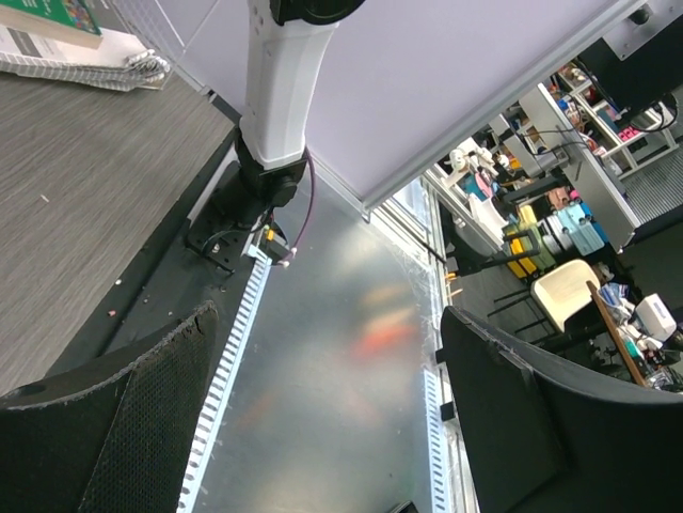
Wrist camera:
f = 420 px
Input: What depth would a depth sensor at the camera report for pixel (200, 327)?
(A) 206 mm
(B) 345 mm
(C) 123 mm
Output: C
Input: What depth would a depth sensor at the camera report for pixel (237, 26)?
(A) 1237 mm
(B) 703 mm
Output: B
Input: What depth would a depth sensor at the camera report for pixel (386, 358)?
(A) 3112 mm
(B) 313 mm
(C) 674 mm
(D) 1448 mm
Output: C
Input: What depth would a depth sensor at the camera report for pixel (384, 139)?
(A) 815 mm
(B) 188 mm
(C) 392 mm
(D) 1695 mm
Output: A
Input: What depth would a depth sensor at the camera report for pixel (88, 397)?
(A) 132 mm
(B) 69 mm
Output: B
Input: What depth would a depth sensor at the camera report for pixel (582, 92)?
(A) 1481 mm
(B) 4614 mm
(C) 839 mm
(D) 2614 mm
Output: B
